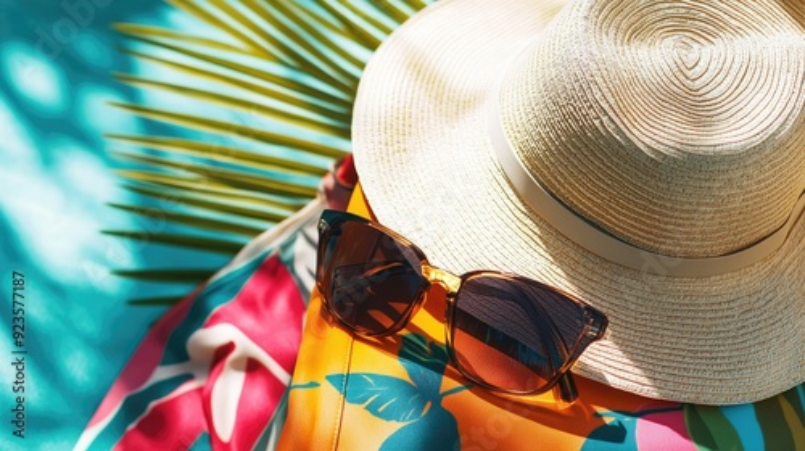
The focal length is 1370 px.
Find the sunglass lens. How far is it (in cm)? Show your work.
Pixel: (512, 332)
Edges: (453, 318), (572, 347)
Apparent size = sqrt((572 - 453)^2 + (347 - 318)^2) = 122 px
Real size: about 5.7 cm
Distance from the camera = focal length * real size / apparent size = 1370 * 5.7 / 122 = 64.0 cm
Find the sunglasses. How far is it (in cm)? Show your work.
Pixel: (477, 306)
Edges: (319, 252), (580, 355)
Apparent size = sqrt((580 - 319)^2 + (355 - 252)^2) = 281 px
Real size: about 13.2 cm
Distance from the camera = focal length * real size / apparent size = 1370 * 13.2 / 281 = 64.4 cm
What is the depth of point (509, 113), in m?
0.67
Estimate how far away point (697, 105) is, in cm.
62.7
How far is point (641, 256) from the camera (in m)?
0.65
